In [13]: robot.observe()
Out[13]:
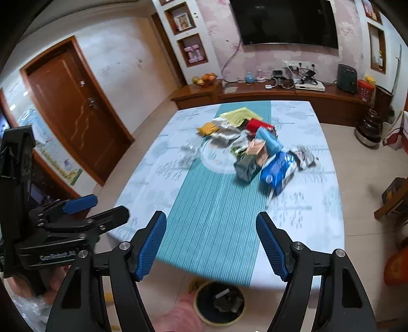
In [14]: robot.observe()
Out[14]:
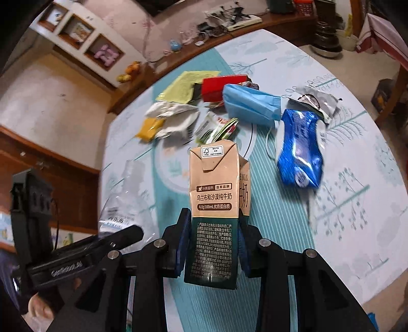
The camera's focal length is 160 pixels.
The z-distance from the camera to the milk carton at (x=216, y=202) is 0.10m.
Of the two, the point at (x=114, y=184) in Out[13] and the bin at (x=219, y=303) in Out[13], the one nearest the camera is the bin at (x=219, y=303) in Out[13].
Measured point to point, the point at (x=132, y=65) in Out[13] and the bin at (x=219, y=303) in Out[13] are 3.17m apart.
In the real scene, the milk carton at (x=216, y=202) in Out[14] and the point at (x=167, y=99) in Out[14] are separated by 0.32m, point to point.
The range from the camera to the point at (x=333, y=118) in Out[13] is 1.21m.
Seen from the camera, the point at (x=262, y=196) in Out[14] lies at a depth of 0.19m.
